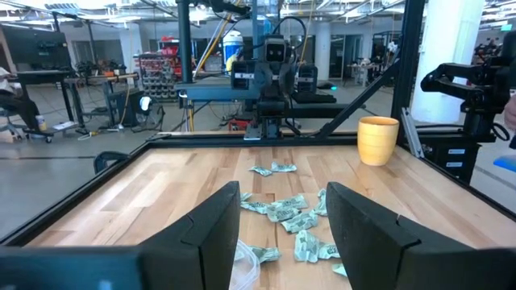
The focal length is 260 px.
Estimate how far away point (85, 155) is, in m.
2.426
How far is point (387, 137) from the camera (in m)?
0.465
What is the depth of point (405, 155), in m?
0.506
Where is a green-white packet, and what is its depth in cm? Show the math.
Position in the image: (268, 254)
Edge pixels: (255, 254), (280, 256)
Span in pixels = √((280 − 255)² + (256 − 254)²) = 25 px
Actual span ≈ 2.8 cm
Depth = focal length × actual span ÷ span in pixels = 260 × 2.8 ÷ 25 = 29.1 cm
